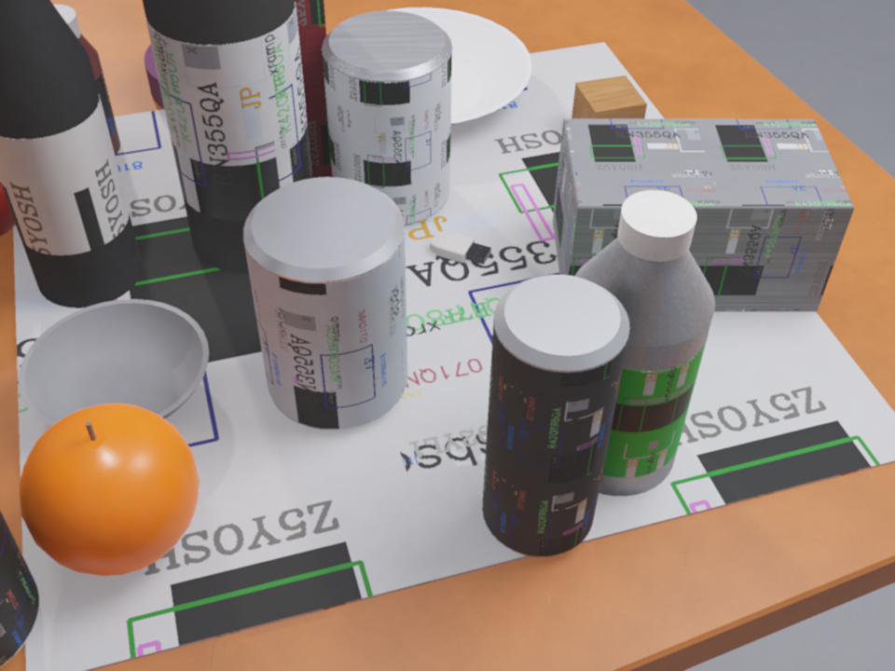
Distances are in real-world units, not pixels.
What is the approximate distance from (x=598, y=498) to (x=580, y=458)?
8.4 centimetres

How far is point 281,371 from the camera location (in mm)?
518

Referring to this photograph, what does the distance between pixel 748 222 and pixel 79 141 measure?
1.137 feet

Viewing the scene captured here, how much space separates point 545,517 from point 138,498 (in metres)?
0.173

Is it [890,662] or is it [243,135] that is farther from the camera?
[890,662]

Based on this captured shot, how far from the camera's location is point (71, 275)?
0.585m

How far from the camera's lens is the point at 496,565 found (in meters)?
0.489

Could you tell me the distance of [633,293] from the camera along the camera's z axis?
1.434 ft

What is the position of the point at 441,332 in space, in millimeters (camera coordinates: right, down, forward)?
(-3, -2, 593)

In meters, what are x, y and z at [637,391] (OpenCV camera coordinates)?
(0.082, 0.024, 0.461)

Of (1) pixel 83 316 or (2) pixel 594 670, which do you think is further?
(1) pixel 83 316

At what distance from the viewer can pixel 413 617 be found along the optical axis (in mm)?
470

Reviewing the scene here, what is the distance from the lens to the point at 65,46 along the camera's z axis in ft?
1.679

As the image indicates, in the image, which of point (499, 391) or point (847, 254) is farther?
point (847, 254)

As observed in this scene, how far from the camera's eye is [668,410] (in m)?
0.475

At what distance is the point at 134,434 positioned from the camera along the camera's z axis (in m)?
0.452

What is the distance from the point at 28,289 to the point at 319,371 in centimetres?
21.5
